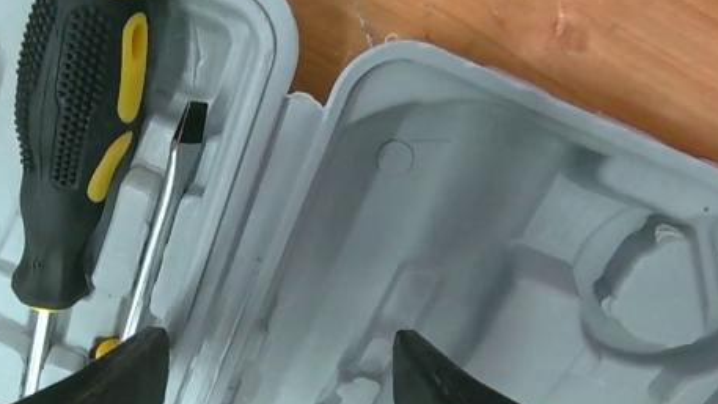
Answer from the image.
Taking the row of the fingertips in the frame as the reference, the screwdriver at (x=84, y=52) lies above it.
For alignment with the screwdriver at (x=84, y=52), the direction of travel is left.
